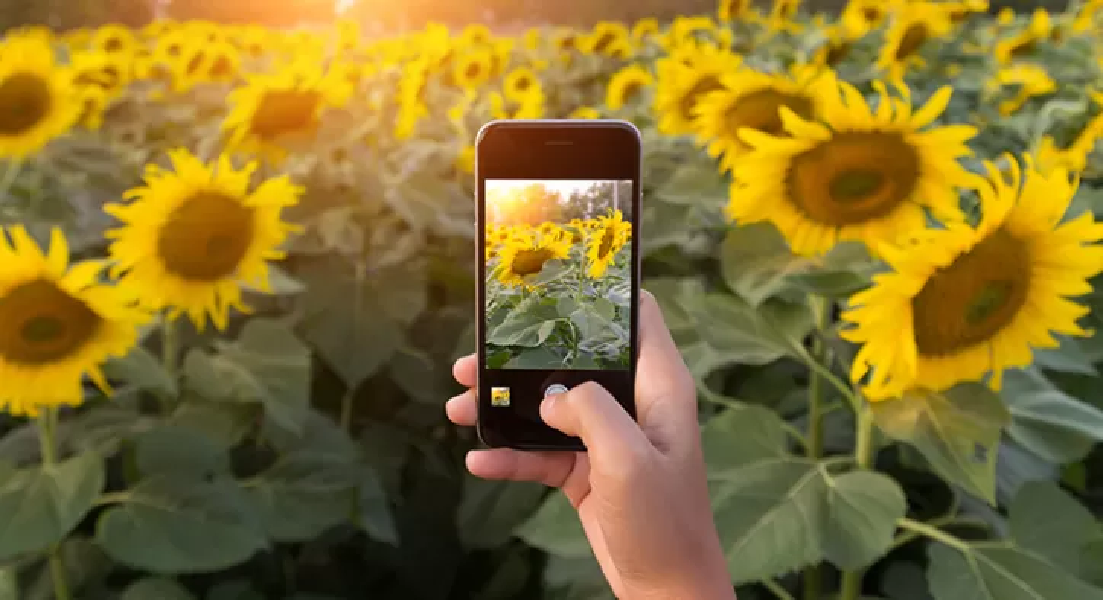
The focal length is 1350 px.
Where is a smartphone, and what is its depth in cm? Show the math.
Position in the image: (555, 271)
Edge pixels: (540, 448), (567, 119)
Apparent span = √((567 − 540)² + (448 − 119)²) = 330 px
Real span ≈ 13.8 cm
Distance from the camera = focal length × real span / apparent span = 1350 × 13.8 / 330 = 56.5 cm
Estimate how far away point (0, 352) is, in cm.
63.6
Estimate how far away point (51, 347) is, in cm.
65.3
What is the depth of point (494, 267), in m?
0.568
